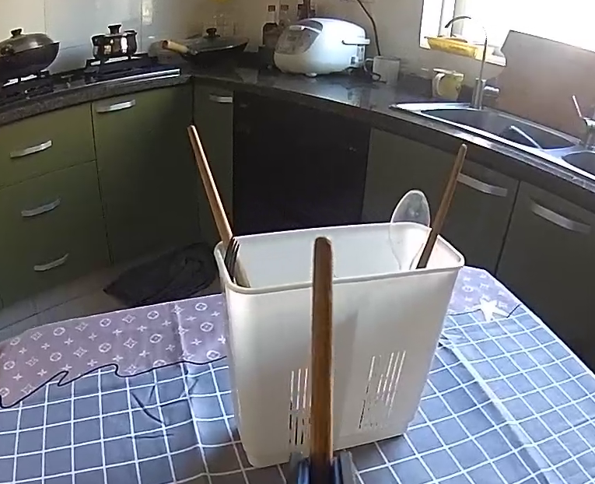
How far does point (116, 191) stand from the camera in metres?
1.718

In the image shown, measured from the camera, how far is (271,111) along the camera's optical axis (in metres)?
1.419

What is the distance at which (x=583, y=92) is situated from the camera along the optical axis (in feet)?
3.687

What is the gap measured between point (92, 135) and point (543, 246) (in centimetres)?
144.4

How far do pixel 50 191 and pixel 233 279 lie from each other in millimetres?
1527

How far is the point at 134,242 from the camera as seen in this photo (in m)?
1.855

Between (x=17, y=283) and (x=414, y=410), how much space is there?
5.479 ft

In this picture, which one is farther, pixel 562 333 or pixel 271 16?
pixel 271 16

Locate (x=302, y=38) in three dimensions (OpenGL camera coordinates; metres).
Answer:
(0.010, 0.721, -1.578)

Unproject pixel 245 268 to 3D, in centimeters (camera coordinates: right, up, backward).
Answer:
(-3.3, -1.6, -29.9)

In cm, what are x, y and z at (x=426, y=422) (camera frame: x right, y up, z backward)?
(10.7, -14.6, -36.5)

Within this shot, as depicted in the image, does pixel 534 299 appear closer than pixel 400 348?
No

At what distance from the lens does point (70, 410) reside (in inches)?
14.14

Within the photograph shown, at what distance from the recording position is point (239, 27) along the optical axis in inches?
83.63

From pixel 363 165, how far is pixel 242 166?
1.854ft

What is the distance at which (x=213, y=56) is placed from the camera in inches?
73.53

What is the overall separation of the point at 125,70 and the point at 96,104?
282mm

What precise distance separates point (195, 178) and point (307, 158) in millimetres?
729

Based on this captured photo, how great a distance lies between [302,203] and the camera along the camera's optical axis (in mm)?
1436

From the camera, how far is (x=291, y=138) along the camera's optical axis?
1387mm

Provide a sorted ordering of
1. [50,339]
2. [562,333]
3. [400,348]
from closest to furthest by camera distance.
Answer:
[400,348], [50,339], [562,333]

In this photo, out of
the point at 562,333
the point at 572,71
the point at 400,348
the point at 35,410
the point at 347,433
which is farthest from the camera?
the point at 572,71

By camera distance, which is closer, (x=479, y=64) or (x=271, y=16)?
(x=479, y=64)
